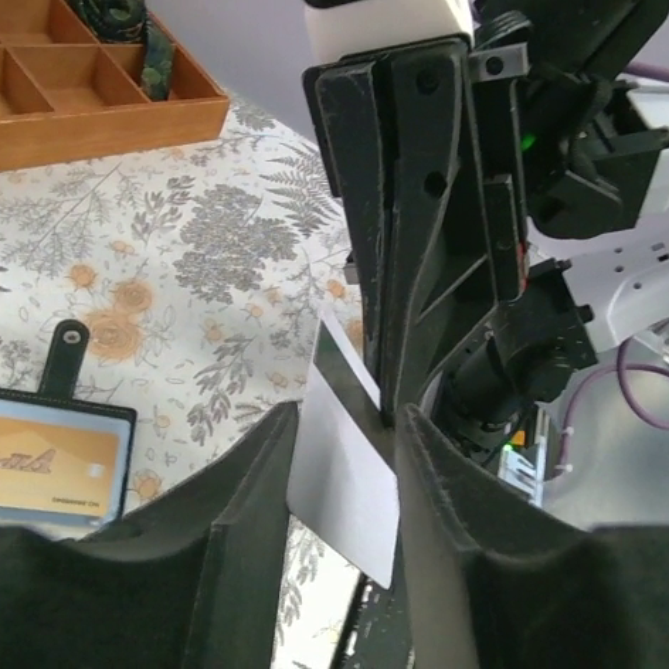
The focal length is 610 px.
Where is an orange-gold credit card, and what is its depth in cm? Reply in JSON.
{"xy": [24, 464], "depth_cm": 34.7}
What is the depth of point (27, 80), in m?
0.488
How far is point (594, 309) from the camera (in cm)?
42.9
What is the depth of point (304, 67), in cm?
71.8
